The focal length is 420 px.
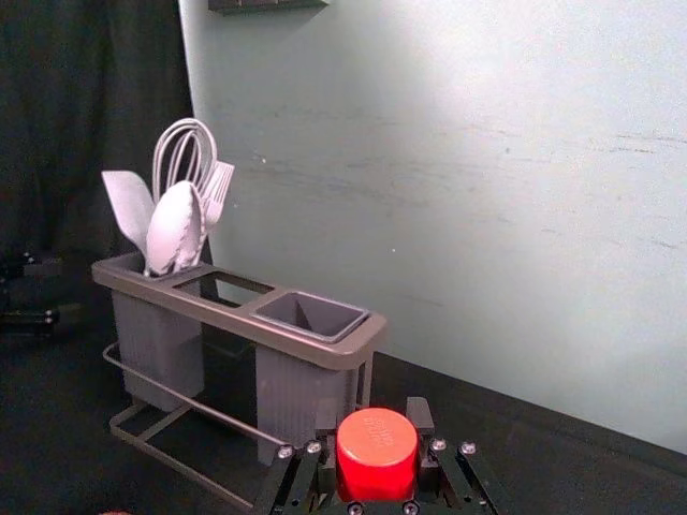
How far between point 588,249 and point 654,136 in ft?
0.59

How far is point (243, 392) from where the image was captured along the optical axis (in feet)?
1.49

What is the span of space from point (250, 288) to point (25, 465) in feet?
0.79

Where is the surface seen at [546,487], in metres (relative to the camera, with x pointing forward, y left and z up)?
(0.356, -0.174, -0.195)

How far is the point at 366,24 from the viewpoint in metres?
0.74

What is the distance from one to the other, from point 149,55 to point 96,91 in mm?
132

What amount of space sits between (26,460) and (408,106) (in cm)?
70.1

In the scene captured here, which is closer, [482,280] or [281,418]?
[281,418]

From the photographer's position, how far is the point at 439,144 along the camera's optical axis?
2.421ft

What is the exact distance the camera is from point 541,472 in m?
0.37

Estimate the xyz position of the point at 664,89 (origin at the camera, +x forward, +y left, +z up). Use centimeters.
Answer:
(56.8, -43.7, 22.9)

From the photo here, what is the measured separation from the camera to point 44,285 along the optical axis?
66.2cm

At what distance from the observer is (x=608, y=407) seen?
28.28 inches

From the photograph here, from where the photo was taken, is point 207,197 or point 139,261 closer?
point 207,197

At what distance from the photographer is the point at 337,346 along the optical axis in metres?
0.24

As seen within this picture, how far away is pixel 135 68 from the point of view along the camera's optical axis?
34.24 inches

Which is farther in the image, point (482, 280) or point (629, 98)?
point (482, 280)

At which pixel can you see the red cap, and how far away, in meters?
(378,451), 0.132 meters
